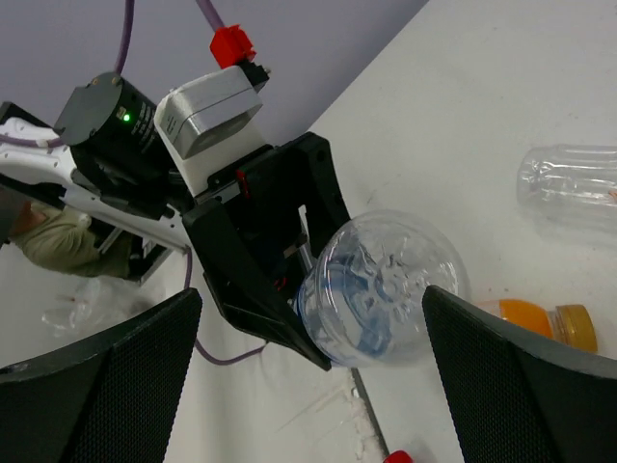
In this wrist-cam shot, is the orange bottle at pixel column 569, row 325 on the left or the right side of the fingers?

right

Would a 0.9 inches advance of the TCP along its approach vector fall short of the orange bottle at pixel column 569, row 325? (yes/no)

yes

